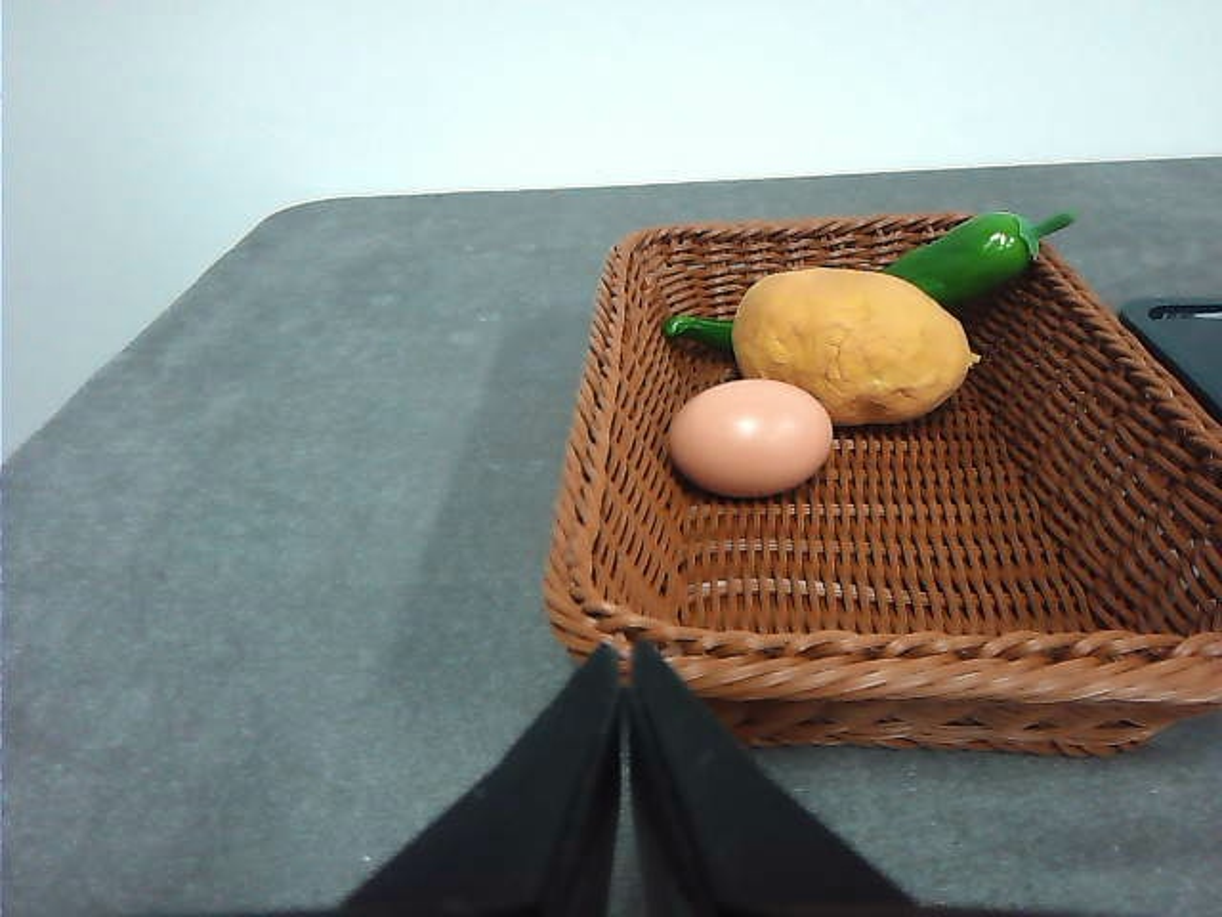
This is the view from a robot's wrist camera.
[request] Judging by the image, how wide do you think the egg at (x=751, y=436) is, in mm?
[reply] Approx. 59 millimeters.
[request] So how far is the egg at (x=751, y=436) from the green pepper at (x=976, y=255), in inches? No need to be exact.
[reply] Approx. 6 inches.
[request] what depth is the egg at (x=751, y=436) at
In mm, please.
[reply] Approx. 303 millimeters.
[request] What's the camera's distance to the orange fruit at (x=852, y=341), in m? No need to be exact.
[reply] Approx. 0.33 meters.
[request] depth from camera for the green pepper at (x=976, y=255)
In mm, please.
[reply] Approx. 367 millimeters.
